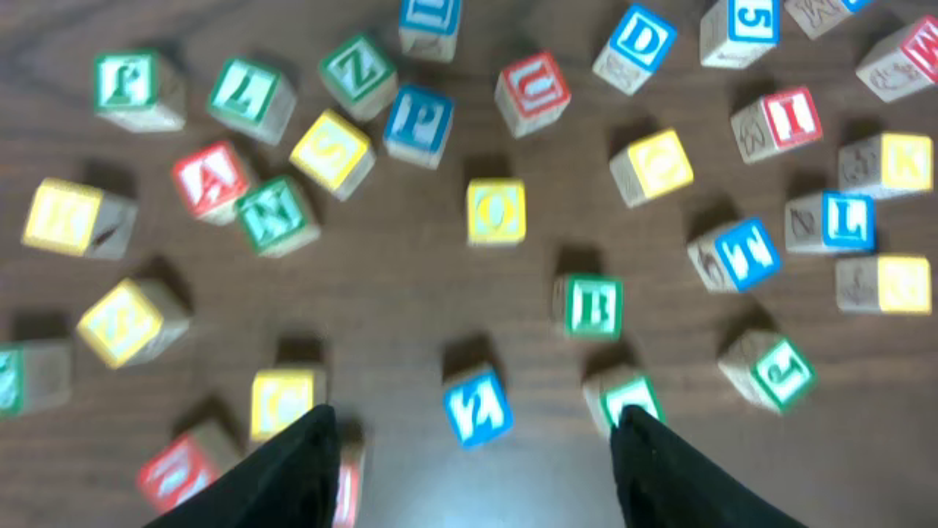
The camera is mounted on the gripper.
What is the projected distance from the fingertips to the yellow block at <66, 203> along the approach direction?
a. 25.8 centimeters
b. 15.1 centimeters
b.
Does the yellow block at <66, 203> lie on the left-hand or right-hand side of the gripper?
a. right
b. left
b.
